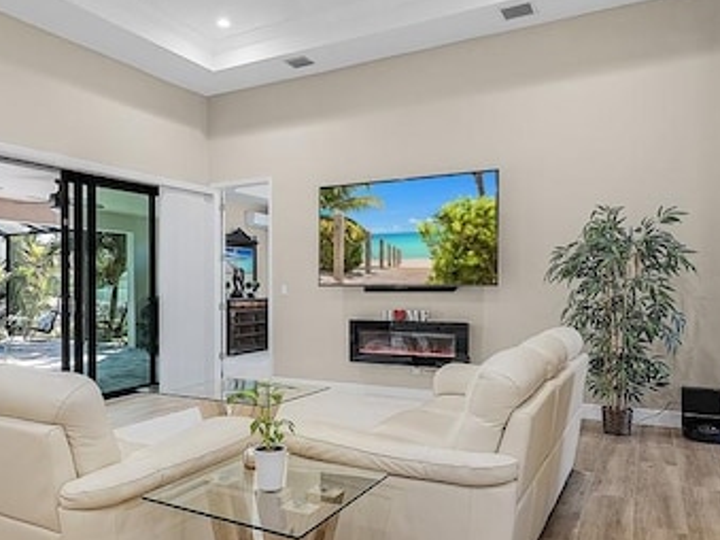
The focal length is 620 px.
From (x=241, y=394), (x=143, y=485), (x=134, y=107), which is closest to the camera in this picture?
(x=143, y=485)

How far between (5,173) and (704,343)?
801 centimetres

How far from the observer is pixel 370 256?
6462 mm

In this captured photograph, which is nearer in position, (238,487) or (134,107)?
(238,487)

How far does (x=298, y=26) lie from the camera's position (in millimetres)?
6249

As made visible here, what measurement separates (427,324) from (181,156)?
3.41 metres

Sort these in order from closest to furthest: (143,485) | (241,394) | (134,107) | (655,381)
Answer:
(143,485) < (241,394) < (655,381) < (134,107)

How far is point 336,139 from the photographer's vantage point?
22.3ft

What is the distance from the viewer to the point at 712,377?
5.18 meters

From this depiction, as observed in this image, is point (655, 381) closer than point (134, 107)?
Yes

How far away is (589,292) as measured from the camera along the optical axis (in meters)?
5.04

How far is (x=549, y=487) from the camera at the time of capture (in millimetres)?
2866

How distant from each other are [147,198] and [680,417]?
18.3 ft

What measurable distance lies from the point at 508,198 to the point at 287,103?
2740mm

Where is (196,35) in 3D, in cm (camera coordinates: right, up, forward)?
(-169, 238, 637)

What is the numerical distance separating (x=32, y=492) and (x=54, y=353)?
8.73 meters

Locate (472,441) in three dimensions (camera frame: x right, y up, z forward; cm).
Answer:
(39, -62, 225)

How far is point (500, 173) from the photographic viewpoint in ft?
19.7

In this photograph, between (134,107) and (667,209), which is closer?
(667,209)

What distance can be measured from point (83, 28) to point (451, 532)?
527 cm

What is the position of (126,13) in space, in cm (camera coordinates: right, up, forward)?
(-212, 229, 557)

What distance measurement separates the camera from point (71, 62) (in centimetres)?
570

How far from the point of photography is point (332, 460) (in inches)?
91.8
